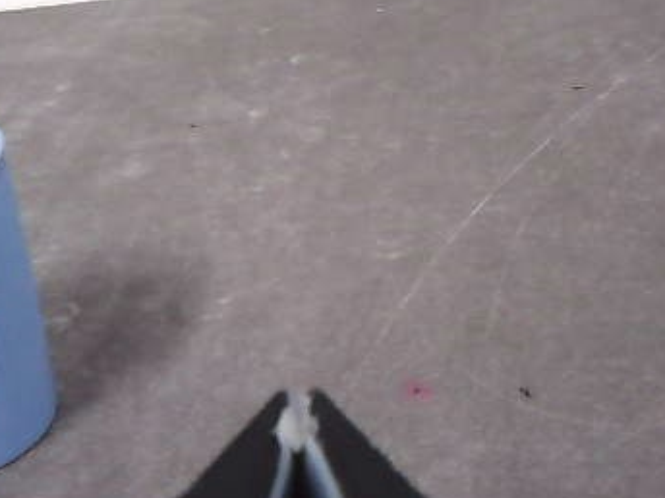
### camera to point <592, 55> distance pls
It's roughly 0.516m from the lens.

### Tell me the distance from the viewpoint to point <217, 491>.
Depth: 0.096m.

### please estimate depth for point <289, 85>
0.541m.

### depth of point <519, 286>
0.344m from the camera.

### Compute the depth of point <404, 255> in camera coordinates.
Depth: 0.371m.

